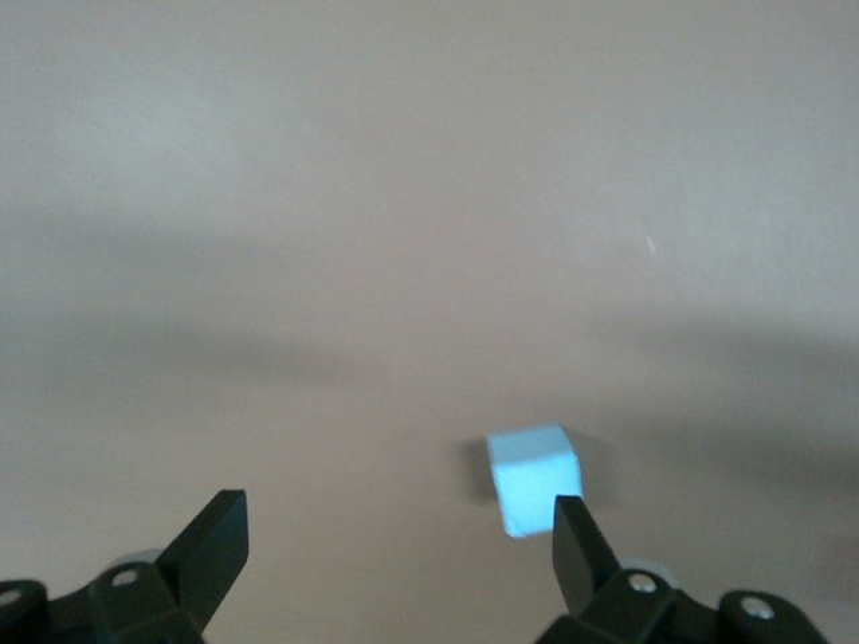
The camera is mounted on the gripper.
The estimated width of the block is 63 millimeters.
